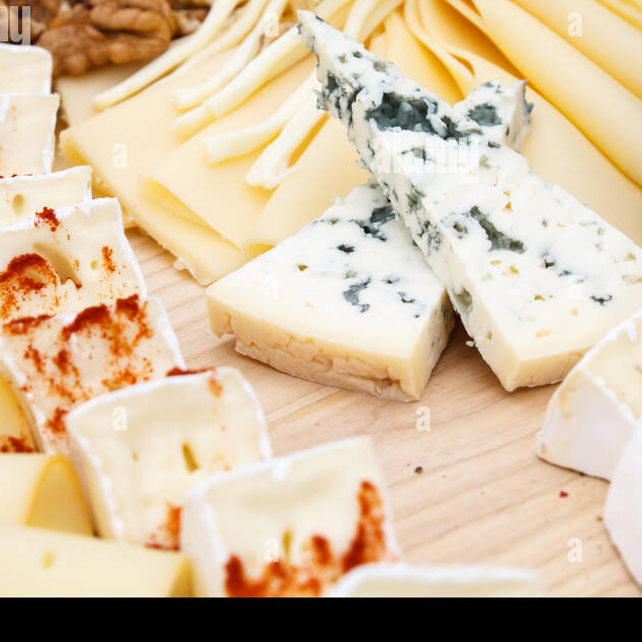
Question: The cluster of walnuts near (x=49, y=6) is how far from the camera?
Answer: Its depth is about 44.1 centimetres.

Question: The white rind cheese near (x=485, y=220) is how far from the camera?
Answer: Its depth is about 35.1 centimetres.

Question: Point (x=35, y=150) is how far from the camera?
Answer: Its depth is about 38.2 centimetres.

